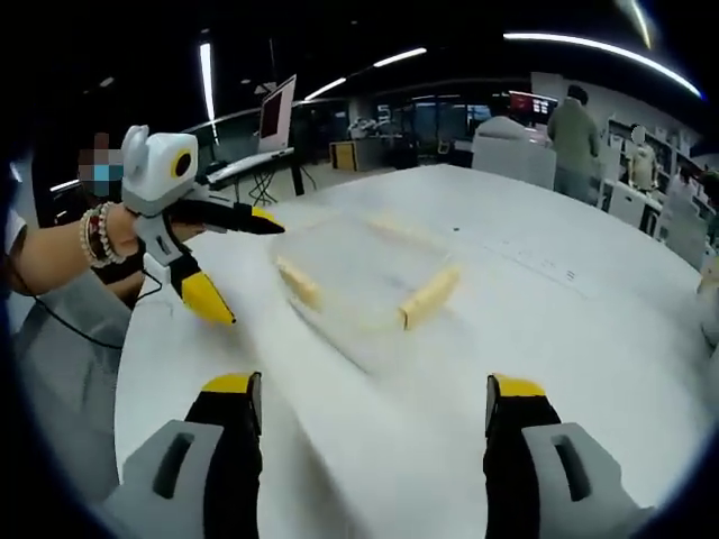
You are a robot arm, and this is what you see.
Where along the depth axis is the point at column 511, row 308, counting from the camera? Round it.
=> 22 cm.
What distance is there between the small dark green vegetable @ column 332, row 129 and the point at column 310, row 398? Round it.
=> I can't see the small dark green vegetable here.
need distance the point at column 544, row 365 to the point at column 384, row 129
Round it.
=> 592 cm.
